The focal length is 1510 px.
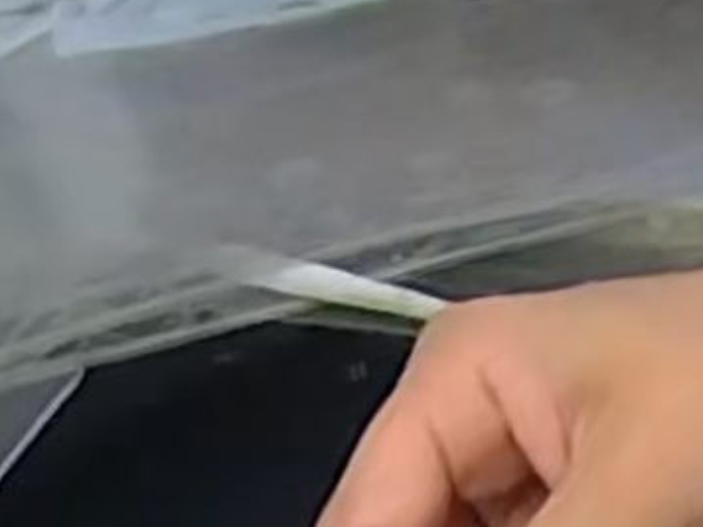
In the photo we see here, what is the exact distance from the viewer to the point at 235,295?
0.431 metres

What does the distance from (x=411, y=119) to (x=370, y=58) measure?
0.181ft

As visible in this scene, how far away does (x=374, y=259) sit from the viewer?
434 millimetres

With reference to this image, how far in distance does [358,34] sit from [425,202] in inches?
5.04

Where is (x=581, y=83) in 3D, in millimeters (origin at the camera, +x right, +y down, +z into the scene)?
(78, -61, 508)

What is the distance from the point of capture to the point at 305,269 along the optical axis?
43.1 centimetres

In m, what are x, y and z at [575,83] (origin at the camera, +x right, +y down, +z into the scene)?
(0.077, -0.061, 0.509)

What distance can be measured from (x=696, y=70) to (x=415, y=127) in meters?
0.103

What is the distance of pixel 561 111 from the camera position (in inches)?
19.46

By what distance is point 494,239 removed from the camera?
444 mm

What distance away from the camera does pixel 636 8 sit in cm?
55.0

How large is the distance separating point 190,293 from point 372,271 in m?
0.051

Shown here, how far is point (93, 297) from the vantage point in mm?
424

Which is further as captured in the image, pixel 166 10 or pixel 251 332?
pixel 166 10

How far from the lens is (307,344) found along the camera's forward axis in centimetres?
42.3

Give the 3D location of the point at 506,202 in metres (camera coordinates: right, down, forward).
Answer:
(0.047, -0.019, 0.455)

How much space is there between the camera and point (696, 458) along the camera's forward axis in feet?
0.811

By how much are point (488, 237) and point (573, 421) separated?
0.188m

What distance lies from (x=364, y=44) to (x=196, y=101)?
6.8cm
